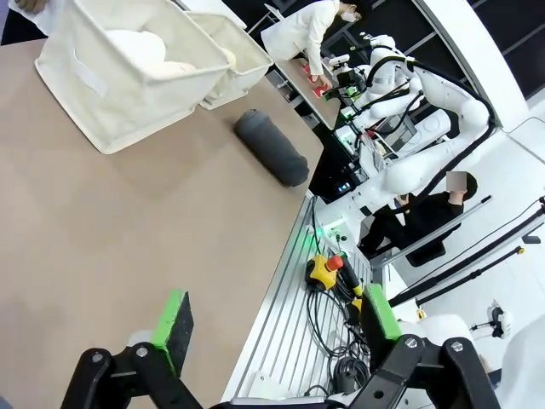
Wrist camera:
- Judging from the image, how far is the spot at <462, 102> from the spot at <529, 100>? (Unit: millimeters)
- The distance is about 3950 mm.
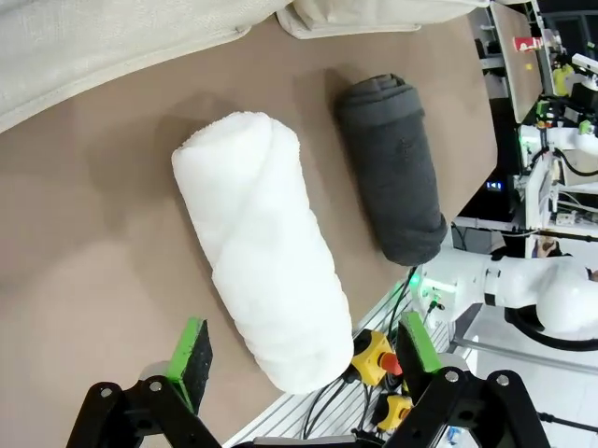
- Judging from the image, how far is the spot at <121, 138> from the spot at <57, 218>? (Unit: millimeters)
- The distance is about 68 mm.
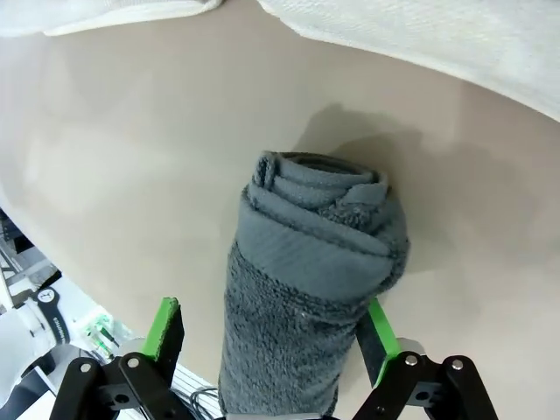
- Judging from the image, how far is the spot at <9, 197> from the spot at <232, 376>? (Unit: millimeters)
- The distance is about 515 mm.
